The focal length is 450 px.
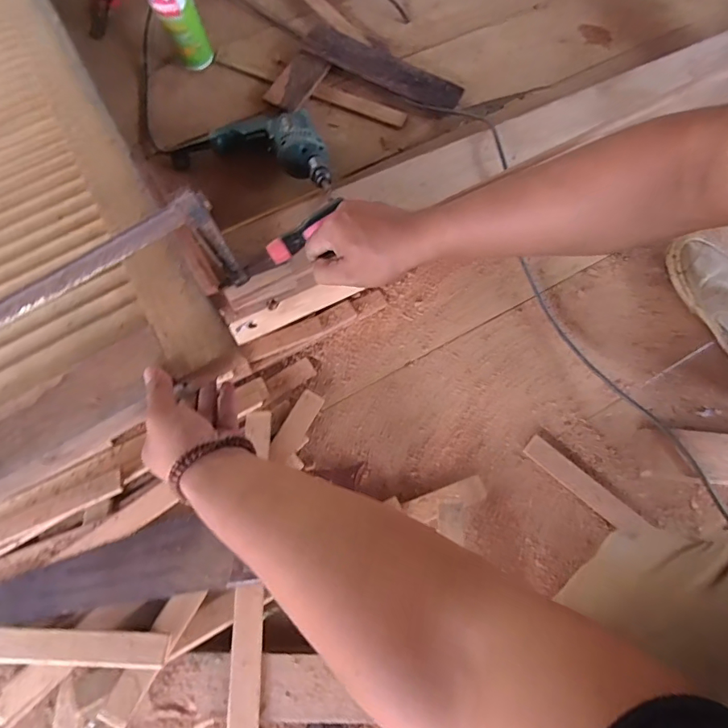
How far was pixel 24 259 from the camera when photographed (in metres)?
0.516

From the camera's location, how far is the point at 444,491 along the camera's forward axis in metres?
0.591

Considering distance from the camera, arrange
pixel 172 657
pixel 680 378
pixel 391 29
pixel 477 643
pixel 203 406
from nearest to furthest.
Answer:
pixel 477 643 < pixel 203 406 < pixel 172 657 < pixel 680 378 < pixel 391 29

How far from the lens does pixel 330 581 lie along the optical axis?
0.255 meters

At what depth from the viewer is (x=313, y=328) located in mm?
653

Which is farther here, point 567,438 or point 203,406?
point 567,438

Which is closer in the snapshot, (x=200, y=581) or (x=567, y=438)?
(x=200, y=581)

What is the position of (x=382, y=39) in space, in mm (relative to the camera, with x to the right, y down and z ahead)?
(39, -641, 856)

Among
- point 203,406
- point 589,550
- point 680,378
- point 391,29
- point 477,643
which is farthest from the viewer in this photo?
point 391,29

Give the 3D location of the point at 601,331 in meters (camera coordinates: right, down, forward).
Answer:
(0.358, -0.050, 0.654)

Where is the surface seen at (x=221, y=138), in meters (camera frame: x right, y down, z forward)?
(-0.232, -0.372, 0.735)

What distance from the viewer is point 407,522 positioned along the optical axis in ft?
0.905

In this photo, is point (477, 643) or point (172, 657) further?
point (172, 657)

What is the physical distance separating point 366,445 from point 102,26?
945mm

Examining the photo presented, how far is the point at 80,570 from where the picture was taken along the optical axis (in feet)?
1.807

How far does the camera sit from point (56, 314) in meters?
0.480

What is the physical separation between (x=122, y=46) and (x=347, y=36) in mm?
432

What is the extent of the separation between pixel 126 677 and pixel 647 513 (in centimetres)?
63.0

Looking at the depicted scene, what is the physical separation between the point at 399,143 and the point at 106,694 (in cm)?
83.9

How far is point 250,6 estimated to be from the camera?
2.889 feet

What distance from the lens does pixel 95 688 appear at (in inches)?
19.67

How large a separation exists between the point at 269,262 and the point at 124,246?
13.6 cm

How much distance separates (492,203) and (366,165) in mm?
468
